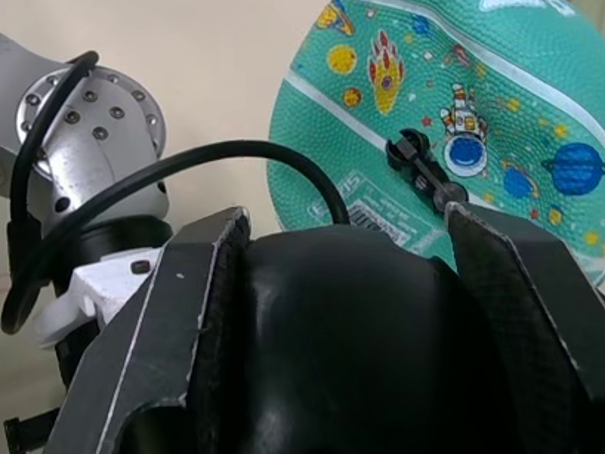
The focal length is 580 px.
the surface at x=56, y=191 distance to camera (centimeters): 22
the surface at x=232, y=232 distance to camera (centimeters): 9
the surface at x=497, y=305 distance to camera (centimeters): 8
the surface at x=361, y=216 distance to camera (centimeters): 25
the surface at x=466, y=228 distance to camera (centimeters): 9
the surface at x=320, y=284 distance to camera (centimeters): 8
